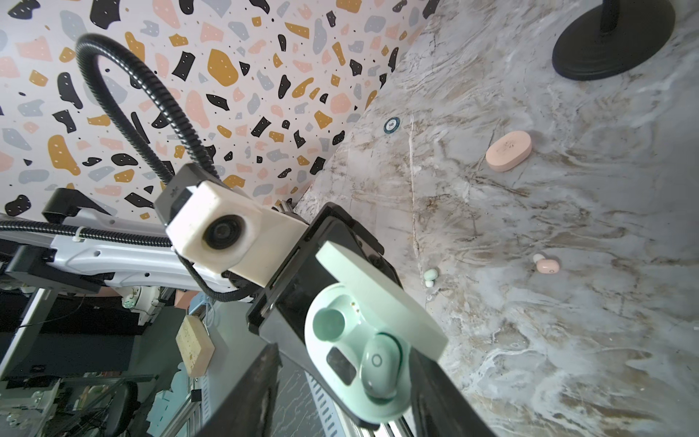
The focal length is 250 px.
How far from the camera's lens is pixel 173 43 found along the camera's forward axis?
1.564ft

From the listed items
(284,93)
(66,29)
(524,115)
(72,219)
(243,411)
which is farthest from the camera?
(284,93)

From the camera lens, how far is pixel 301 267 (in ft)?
0.519

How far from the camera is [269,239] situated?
155 millimetres

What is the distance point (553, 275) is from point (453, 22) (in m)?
0.541

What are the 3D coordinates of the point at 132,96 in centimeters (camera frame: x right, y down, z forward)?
(-42.4, -22.5, 48.8)

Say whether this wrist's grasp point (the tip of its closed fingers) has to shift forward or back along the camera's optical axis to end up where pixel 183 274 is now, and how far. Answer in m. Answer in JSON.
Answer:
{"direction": "forward", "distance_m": 0.195}

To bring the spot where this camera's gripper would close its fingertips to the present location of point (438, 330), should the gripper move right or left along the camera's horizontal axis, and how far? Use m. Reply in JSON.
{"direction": "right", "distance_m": 0.033}

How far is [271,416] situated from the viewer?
0.281 ft

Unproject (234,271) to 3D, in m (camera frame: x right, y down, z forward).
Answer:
(-0.066, 0.031, 0.146)

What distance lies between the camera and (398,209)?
0.473 m

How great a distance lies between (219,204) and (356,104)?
0.673 meters

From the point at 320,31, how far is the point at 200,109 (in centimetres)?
32.7

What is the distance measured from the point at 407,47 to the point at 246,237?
0.755 meters

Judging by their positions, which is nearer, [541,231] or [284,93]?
[541,231]

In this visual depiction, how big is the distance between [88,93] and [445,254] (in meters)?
0.702

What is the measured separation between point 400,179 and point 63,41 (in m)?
0.633

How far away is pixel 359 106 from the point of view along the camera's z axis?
2.337 feet

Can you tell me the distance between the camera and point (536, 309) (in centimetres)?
29.5

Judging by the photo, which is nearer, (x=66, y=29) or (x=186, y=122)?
(x=186, y=122)

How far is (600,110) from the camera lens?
322 millimetres

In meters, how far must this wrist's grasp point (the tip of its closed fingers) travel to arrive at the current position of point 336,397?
0.030

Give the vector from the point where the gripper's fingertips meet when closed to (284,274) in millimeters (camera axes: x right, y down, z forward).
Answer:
(-40, -13, 71)

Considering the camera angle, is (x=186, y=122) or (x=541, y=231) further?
(x=541, y=231)

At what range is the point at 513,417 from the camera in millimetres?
276

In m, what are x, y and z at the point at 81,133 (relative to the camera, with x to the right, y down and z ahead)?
(-0.520, -0.154, 0.482)

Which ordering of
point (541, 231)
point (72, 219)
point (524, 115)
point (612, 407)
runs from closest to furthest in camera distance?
1. point (612, 407)
2. point (72, 219)
3. point (541, 231)
4. point (524, 115)
